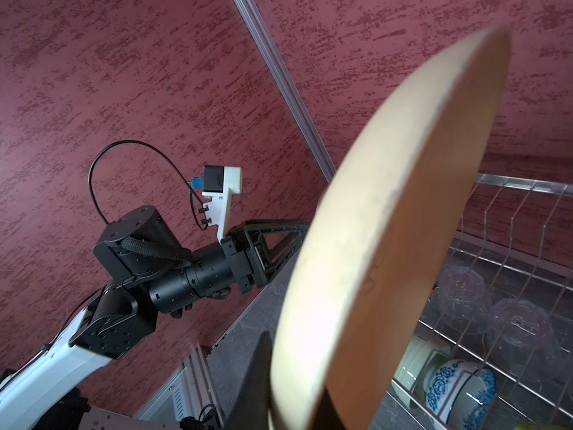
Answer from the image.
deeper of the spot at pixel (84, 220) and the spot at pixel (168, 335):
the spot at pixel (168, 335)
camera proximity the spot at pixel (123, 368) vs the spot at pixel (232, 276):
the spot at pixel (232, 276)
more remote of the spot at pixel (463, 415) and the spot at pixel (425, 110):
the spot at pixel (463, 415)
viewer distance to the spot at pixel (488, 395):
38.3 cm
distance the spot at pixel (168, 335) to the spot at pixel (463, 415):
75.1 cm
